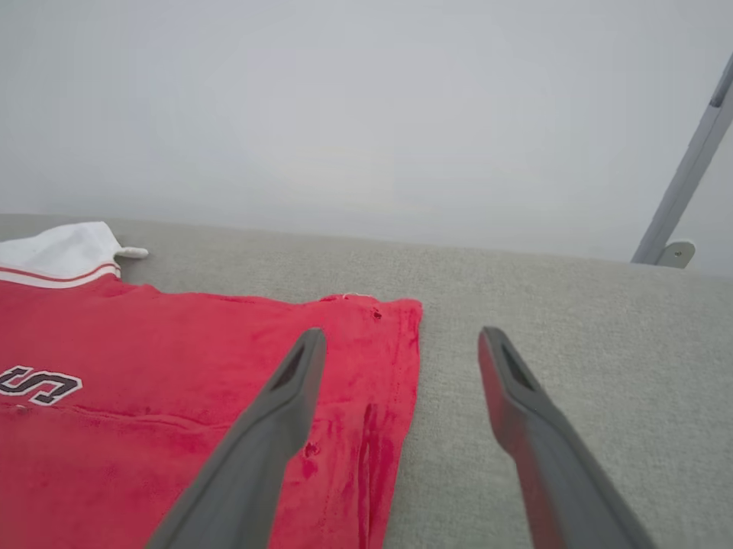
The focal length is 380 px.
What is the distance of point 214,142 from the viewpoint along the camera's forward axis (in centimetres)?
53.7

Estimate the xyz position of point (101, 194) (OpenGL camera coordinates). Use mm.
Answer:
(-426, 129, -626)

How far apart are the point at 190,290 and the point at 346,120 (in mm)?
285

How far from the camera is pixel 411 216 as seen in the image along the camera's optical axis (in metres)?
0.553

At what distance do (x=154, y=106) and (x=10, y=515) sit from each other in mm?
481

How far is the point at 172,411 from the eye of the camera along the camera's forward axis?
243 mm

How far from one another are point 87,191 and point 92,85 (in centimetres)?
19.0

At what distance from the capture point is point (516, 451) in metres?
0.076

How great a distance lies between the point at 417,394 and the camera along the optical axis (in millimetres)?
247

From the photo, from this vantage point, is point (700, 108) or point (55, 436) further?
point (700, 108)

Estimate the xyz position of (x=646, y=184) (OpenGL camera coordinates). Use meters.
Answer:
(0.358, 0.116, -0.454)

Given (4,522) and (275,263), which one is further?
(275,263)

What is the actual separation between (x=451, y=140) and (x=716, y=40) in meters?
0.288

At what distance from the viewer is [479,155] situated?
476mm

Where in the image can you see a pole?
(707, 137)

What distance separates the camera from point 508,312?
0.301 metres

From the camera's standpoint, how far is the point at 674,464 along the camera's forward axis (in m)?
0.207
